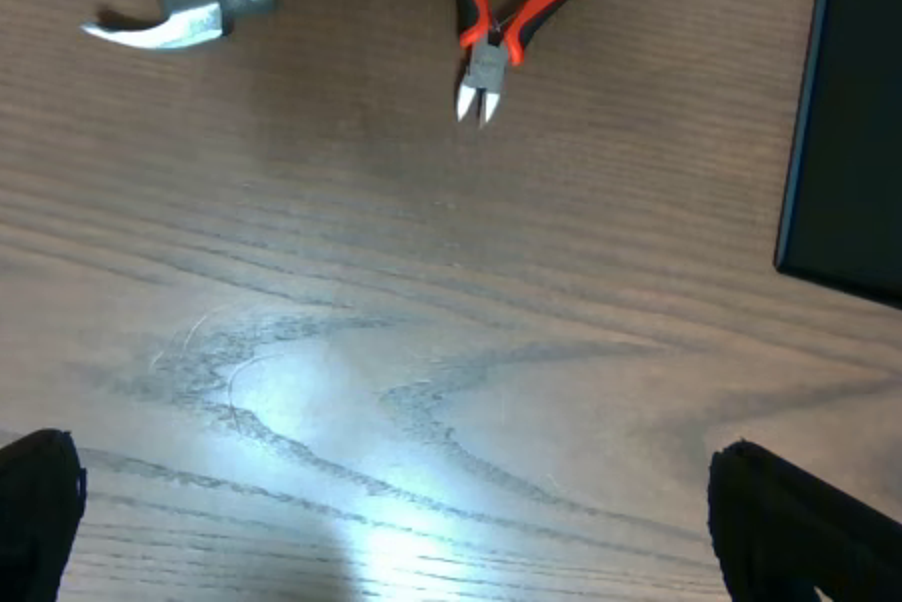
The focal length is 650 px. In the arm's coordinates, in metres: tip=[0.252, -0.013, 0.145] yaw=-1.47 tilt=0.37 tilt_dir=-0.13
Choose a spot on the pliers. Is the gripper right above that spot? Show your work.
Pliers: pixel (491, 41)
Where the gripper would land: (364, 290)
Gap right in the image ≈ 0.046 m
Gap up in the image ≈ 0.093 m
Image right, in the arm's axes = (cos(yaw), sin(yaw)) = (cos(-1.47), sin(-1.47)) = (0.101, -0.995)
Image up, in the arm's axes = (-sin(yaw), cos(yaw)) = (0.995, 0.101)
Move = gap right × image right + gap up × image up = 0.046 × (0.101, -0.995) + 0.093 × (0.995, 0.101) = (0.097, -0.036) m
Target = tip + move = (0.252, -0.013) + (0.097, -0.036) = (0.349, -0.049) m
Length of the move = √(0.097² + (-0.036)²) = 0.103 m
Lined up (within 0.02 m)? 0.103 ≥ 0.02, so no
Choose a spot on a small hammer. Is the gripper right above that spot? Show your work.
Small hammer: pixel (203, 5)
Where the gripper would land: (364, 290)
Gap right in the image ≈ -0.056 m
Gap up in the image ≈ 0.102 m
Image right, in the arm's axes = (cos(yaw), sin(yaw)) = (cos(-1.47), sin(-1.47)) = (0.101, -0.995)
Image up, in the arm's axes = (-sin(yaw), cos(yaw)) = (0.995, 0.101)
Move = gap right × image right + gap up × image up = -0.056 × (0.101, -0.995) + 0.102 × (0.995, 0.101) = (0.096, 0.066) m
Target = tip + move = (0.252, -0.013) + (0.096, 0.066) = (0.348, 0.053) m
Length of the move = √(0.096² + 0.066²) = 0.116 m
Lined up (within 0.02 m)? 0.116 ≥ 0.02, so no
